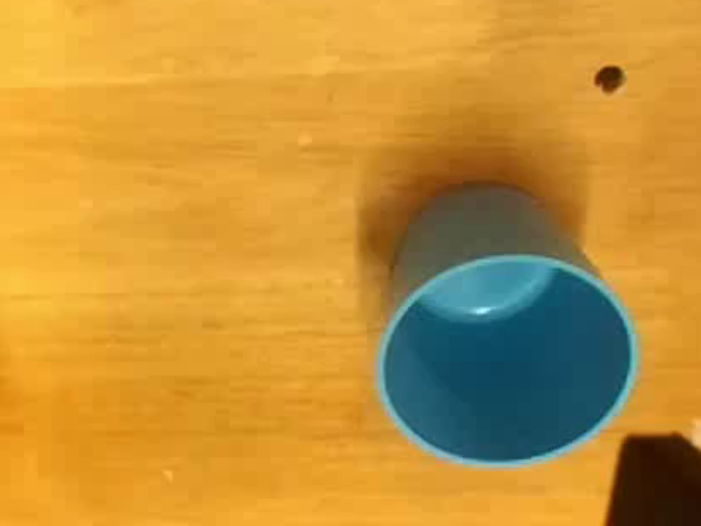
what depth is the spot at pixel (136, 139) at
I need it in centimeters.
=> 47.7 cm
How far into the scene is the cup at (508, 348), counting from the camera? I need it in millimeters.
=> 498 mm
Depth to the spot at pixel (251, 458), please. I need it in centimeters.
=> 53.8 cm
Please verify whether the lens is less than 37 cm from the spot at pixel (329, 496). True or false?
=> False
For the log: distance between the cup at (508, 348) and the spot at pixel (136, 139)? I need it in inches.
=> 6.3 in
